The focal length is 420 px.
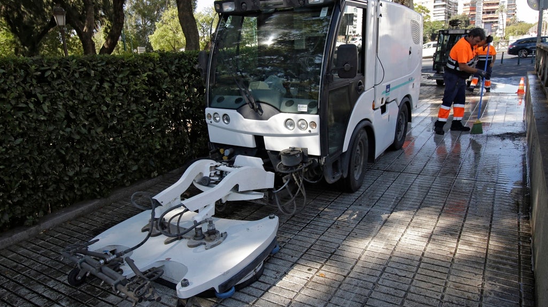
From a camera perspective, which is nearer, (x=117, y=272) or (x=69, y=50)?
(x=117, y=272)

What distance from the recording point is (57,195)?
4571mm

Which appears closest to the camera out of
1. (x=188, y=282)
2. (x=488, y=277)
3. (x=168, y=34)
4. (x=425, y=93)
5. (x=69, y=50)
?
(x=188, y=282)

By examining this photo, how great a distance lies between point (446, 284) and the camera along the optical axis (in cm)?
325

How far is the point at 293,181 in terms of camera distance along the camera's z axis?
498 centimetres

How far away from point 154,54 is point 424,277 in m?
4.24

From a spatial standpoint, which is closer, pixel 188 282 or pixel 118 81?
pixel 188 282

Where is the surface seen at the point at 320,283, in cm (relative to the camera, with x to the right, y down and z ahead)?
(37, 102, 333)

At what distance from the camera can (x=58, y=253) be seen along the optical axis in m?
3.95

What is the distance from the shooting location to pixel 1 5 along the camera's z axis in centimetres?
1928

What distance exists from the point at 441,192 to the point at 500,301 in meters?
2.27

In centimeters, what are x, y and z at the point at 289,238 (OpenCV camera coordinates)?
(15, 83, 407)

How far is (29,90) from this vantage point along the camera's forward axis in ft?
13.5

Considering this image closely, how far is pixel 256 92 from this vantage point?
14.8 ft

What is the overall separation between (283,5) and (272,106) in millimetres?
1083

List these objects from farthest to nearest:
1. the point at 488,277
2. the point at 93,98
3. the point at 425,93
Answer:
the point at 425,93
the point at 93,98
the point at 488,277

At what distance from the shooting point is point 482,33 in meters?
7.62

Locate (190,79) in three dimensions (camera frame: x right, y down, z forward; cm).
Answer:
(-122, -108, 605)

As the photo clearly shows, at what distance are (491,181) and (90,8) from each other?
15.8m

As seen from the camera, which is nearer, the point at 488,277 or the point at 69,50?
the point at 488,277

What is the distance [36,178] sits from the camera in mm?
4292

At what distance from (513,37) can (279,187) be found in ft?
291

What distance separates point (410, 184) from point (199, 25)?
40.0 m
